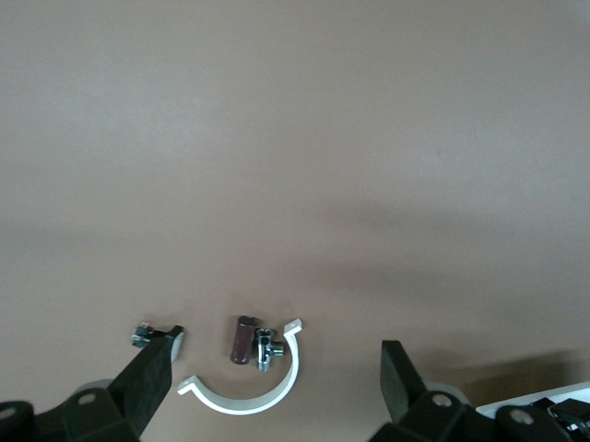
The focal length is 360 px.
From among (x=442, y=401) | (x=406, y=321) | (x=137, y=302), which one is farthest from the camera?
(x=406, y=321)

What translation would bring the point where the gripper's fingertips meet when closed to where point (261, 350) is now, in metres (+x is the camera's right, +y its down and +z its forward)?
(-0.041, 0.115, 0.338)

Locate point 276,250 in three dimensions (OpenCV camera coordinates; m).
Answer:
(-0.030, 0.035, 0.497)

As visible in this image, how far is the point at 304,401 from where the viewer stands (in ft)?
1.779

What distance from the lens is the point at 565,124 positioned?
0.494 m

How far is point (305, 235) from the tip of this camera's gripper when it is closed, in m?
0.336

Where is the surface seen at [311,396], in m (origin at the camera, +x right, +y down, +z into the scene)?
(0.020, 0.261, 0.541)

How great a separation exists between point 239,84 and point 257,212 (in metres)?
0.167

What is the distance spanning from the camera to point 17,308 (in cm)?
48.4

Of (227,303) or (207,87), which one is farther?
(227,303)

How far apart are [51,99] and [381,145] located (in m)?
0.424

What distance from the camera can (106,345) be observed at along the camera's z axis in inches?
19.79

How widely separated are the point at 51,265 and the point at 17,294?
0.062 metres

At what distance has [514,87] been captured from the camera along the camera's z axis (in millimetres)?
480

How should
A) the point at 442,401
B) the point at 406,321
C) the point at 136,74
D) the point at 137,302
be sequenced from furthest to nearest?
the point at 406,321 → the point at 137,302 → the point at 136,74 → the point at 442,401

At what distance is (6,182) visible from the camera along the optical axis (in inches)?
17.86

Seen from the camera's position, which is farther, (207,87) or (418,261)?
(418,261)

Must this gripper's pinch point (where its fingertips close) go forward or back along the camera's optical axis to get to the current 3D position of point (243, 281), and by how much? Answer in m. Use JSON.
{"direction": "forward", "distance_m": 0.337}

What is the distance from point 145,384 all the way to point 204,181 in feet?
1.220

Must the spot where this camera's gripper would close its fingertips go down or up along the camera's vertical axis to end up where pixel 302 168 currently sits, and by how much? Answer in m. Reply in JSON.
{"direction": "up", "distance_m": 0.138}

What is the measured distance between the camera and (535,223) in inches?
20.39

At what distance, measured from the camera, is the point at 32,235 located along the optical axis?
468 millimetres

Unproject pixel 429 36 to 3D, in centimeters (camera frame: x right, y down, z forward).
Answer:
(17.1, -24.5, 46.1)

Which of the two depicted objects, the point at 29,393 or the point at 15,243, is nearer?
the point at 15,243

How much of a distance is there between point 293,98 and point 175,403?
46.9cm

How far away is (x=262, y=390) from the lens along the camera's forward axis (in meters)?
0.534

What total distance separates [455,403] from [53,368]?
0.582m
